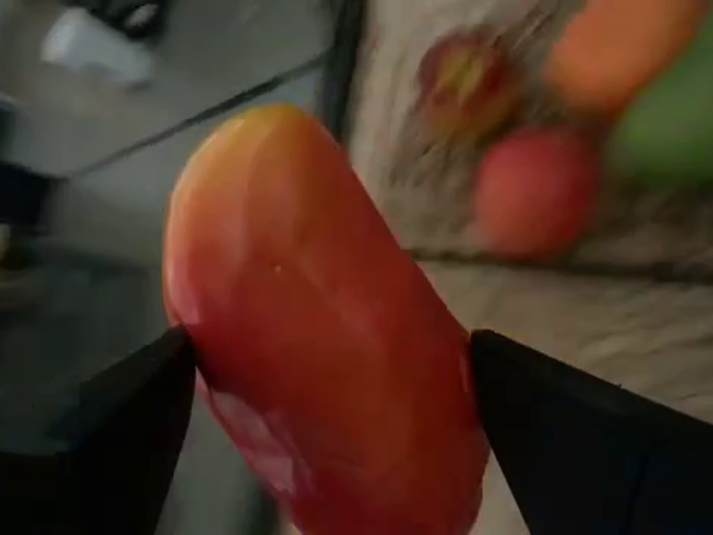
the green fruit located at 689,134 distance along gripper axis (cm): 13.8
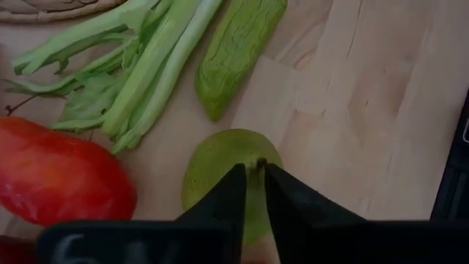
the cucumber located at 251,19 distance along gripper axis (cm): 10.3
